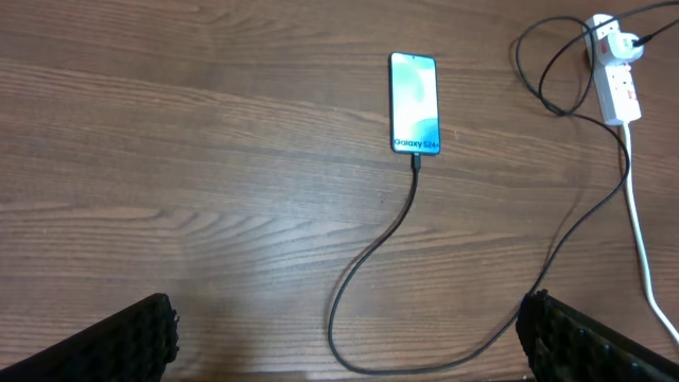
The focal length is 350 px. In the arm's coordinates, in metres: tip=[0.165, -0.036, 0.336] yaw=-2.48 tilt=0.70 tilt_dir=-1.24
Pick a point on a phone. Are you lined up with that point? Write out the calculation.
Phone: pixel (416, 128)
Spot straight below the gripper: (263, 272)
Error right in the image ≈ 0.208 m
Error up in the image ≈ 0.205 m
Image right, in the arm's axes = (cos(yaw), sin(yaw)) = (cos(-2.48), sin(-2.48)) = (-0.789, -0.614)
Image up, in the arm's axes = (-sin(yaw), cos(yaw)) = (0.614, -0.789)
Move = error right × image right + error up × image up = 0.208 × (-0.789, -0.614) + 0.205 × (0.614, -0.789) = (-0.038, -0.289) m
Target = tip + move = (0.165, -0.036) + (-0.038, -0.289) = (0.127, -0.325) m
Distance to move = √((-0.038)² + (-0.289)²) = 0.291 m
Lined up (within 0.02 m)? 0.291 ≥ 0.02, so no
